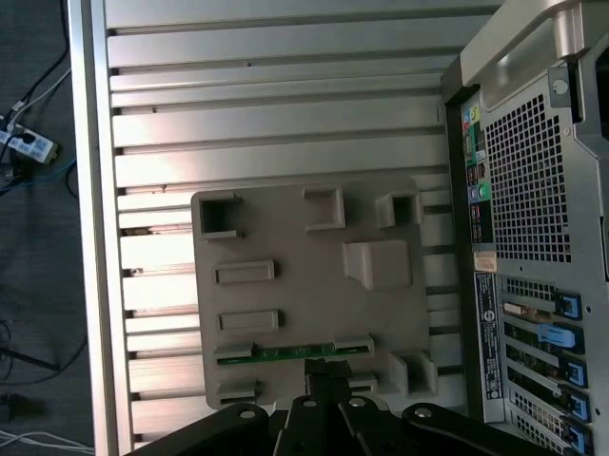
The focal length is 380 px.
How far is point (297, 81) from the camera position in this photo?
37.1 cm

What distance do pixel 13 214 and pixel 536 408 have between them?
1.418 meters

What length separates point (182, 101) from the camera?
0.369 meters

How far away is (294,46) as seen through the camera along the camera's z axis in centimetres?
37.1

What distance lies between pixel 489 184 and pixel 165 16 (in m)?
0.345

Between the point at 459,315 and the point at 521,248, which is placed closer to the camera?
the point at 521,248

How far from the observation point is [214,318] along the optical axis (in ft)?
1.160

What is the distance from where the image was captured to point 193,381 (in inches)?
14.24

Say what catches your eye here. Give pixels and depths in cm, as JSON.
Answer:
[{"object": "long thin green circuit-board stick", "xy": [286, 351], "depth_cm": 34.9}, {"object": "slatted aluminium table", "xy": [286, 95], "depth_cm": 37.1}]

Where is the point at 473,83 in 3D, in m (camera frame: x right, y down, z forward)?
(0.142, -0.126, 0.312)

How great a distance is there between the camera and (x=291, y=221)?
360mm

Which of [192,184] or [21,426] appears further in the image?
[21,426]

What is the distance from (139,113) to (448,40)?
0.317 metres

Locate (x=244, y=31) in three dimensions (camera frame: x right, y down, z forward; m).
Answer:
(-0.058, -0.200, 0.371)

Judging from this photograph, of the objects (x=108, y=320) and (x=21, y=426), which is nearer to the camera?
(x=108, y=320)

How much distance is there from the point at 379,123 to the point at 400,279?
0.202 meters

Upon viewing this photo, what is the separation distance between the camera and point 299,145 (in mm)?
369

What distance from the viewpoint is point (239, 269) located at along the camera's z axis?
349 millimetres
